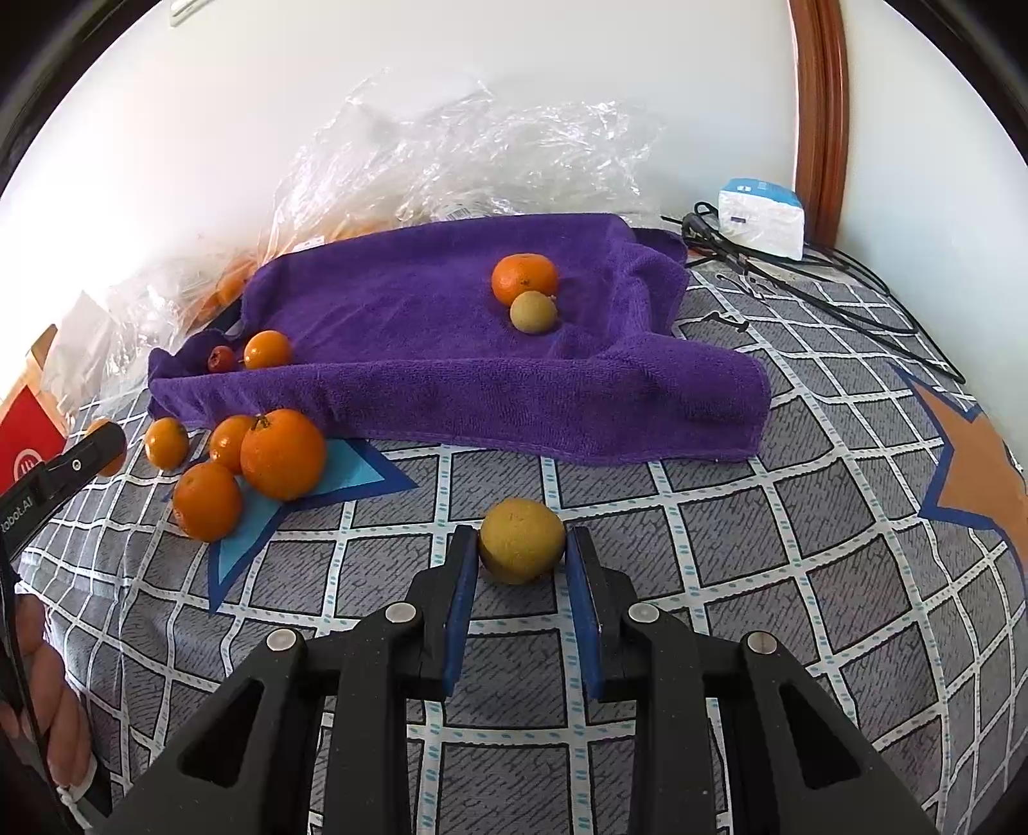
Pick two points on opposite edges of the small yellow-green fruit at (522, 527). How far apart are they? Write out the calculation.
Actual span ≈ 2.5 cm
Edges: (522, 498), (522, 583)
Apparent span = 583 - 498 = 85 px
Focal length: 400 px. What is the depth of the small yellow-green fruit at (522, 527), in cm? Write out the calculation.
Distance from the camera = focal length × actual span / apparent span = 400 × 2.5 / 85 = 11.8 cm
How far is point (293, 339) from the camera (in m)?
0.254
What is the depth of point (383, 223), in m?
0.357
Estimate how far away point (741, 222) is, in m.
0.297
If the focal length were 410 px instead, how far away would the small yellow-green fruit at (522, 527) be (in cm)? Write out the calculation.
Distance from the camera = focal length × actual span / apparent span = 410 × 2.5 / 85 = 12.1 cm
